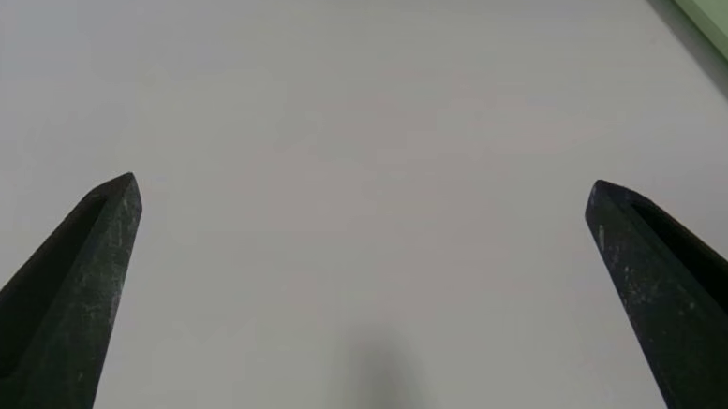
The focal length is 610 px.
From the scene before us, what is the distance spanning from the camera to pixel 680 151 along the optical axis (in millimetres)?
272

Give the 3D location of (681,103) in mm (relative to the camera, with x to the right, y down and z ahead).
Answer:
(149, -47, 296)

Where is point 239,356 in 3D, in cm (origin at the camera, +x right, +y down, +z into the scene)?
(-4.2, 5.0, 19.7)

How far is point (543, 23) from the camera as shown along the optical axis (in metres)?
0.352

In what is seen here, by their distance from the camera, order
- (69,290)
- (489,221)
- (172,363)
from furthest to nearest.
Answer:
(489,221)
(172,363)
(69,290)

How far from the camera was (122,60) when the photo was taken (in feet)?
1.085

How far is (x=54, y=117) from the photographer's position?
29.3 cm

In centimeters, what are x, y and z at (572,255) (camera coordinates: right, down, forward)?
(7.6, 1.9, 22.9)

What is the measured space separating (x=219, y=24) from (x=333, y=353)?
0.235 meters

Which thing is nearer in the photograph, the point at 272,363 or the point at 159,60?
the point at 272,363

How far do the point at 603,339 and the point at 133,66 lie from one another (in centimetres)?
26.8

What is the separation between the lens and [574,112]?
11.50 inches

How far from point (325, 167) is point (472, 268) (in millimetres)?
80

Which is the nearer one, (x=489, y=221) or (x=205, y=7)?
(x=489, y=221)

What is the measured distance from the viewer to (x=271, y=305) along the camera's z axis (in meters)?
0.212

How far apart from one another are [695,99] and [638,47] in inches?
1.98

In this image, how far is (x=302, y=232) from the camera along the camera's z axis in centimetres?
23.7

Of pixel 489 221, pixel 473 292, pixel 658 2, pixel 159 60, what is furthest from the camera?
pixel 658 2

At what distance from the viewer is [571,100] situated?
0.983 ft

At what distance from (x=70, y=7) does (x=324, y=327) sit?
0.986 ft

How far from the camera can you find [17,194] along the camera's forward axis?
25.3 cm

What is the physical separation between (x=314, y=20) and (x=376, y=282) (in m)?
0.200

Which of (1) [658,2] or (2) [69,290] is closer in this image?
(2) [69,290]
